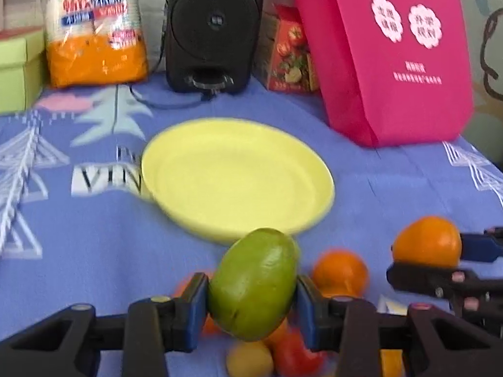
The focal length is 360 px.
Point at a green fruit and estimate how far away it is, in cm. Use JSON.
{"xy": [254, 278], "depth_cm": 12.9}
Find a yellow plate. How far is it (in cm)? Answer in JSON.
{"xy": [225, 179], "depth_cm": 35.2}
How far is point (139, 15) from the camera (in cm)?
46.6
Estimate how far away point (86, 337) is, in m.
0.08
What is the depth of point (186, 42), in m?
0.45
